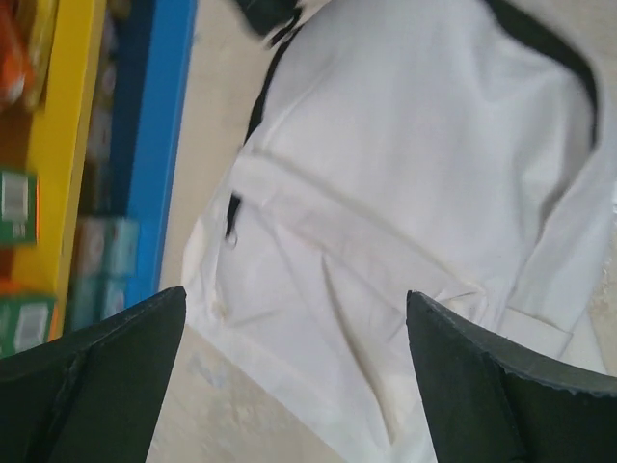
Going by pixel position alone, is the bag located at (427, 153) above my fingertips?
Yes.
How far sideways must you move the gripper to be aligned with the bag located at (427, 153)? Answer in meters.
Around 0.094 meters to the right.
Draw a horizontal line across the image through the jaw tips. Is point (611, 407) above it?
No.
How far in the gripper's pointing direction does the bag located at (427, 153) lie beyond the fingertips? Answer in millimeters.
153 millimeters more.
